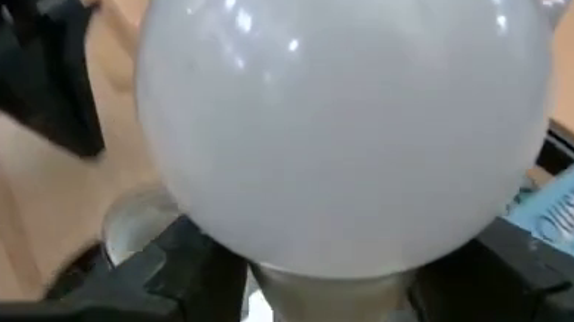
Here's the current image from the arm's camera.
the lightbulb at (x=345, y=69) range from camera = 0.055 m
point (x=15, y=109) range from camera = 0.204 m
point (x=53, y=5) range from camera = 0.211 m
point (x=236, y=155) range from camera = 0.060 m
point (x=143, y=181) range from camera = 0.260 m
point (x=78, y=194) range from camera = 0.246 m
